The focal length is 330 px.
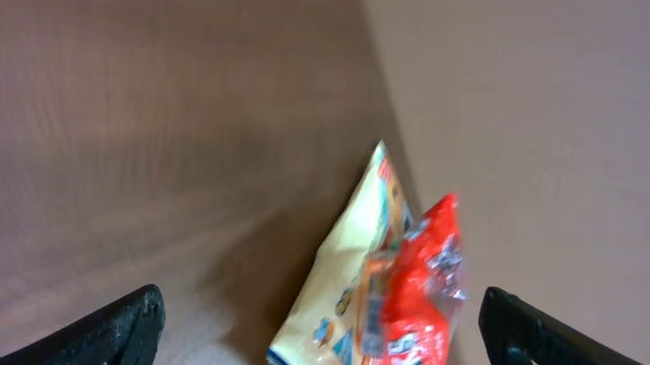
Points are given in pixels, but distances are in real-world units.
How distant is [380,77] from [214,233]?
327 millimetres

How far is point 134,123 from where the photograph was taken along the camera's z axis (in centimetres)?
18.0

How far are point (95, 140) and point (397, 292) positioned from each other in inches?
7.70

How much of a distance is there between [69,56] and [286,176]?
0.16 meters

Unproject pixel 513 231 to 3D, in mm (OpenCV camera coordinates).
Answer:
(225, 59, 386)

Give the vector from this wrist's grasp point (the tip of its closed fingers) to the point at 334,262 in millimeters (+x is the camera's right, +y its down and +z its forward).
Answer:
(10, 27, 156)

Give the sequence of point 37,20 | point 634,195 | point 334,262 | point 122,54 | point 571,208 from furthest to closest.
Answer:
point 571,208
point 634,195
point 334,262
point 122,54
point 37,20

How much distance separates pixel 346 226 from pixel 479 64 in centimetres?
24.2

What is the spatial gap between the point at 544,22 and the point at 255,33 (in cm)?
28.0

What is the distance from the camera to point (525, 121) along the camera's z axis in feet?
1.14

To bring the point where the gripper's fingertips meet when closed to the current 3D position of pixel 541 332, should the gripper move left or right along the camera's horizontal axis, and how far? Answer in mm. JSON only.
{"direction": "right", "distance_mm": 47}

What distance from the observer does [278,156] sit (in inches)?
10.50

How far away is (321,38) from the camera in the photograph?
35.3cm

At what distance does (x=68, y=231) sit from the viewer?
0.15m

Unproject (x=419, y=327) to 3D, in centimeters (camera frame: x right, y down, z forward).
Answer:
(6.1, 9.2, 20.4)

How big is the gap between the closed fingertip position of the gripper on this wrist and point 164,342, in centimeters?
12.3

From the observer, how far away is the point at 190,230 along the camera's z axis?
195mm

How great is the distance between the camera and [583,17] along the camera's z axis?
1.002 ft

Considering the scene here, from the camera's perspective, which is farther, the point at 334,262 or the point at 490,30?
the point at 490,30

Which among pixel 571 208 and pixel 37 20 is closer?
pixel 37 20

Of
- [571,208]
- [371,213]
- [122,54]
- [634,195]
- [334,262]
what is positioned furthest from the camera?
[571,208]

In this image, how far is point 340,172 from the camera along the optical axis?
1.094ft

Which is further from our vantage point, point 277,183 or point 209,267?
point 277,183

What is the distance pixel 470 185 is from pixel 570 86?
0.459 ft

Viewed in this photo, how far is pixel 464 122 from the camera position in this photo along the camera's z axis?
15.14 inches

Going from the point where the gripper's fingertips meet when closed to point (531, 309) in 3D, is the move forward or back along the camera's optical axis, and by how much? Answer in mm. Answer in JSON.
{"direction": "back", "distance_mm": 19}

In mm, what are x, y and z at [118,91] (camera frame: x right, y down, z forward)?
(-110, -48, 176)
